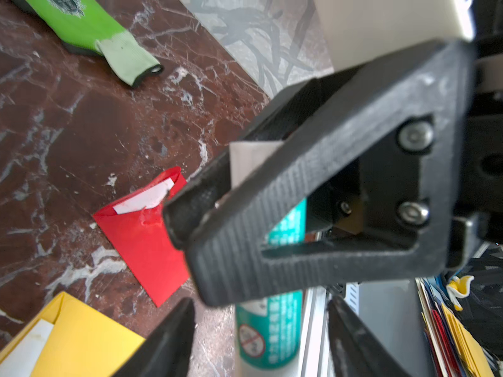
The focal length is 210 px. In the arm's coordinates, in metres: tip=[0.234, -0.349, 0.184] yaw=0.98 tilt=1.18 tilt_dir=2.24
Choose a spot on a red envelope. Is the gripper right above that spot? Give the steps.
Red envelope: at (135, 231)
Where the gripper would land: (261, 307)
Gap right in the picture ≈ -0.047 m
Gap up in the picture ≈ 0.082 m
Picture right, in the arm's axes = (cos(yaw), sin(yaw)) = (cos(0.98), sin(0.98)) = (0.557, 0.830)
Picture up, in the arm's axes = (-sin(yaw), cos(yaw)) = (-0.830, 0.557)
Move = gap right · picture right + gap up · picture up = -0.047 · (0.557, 0.830) + 0.082 · (-0.830, 0.557) = (-0.094, 0.007) m
New position = tip + move = (0.234, -0.349) + (-0.094, 0.007) = (0.140, -0.342) m
Distance to move = √((-0.094)² + 0.007²) = 0.094 m
Lined up (within 0.02 m)? 0.094 ≥ 0.02, so no
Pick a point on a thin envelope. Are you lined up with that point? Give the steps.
Thin envelope: at (89, 346)
Where the gripper would land: (261, 307)
Gap right in the picture ≈ -0.050 m
Gap up in the picture ≈ -0.015 m
Picture right, in the arm's axes = (cos(yaw), sin(yaw)) = (cos(0.98), sin(0.98)) = (0.557, 0.830)
Picture up, in the arm's axes = (-sin(yaw), cos(yaw)) = (-0.830, 0.557)
Move = gap right · picture right + gap up · picture up = -0.050 · (0.557, 0.830) + (-0.015) · (-0.830, 0.557) = (-0.015, -0.050) m
New position = tip + move = (0.234, -0.349) + (-0.015, -0.050) = (0.219, -0.399) m
Distance to move = √((-0.015)² + (-0.050)²) = 0.052 m
Lined up (within 0.02 m)? 0.052 ≥ 0.02, so no
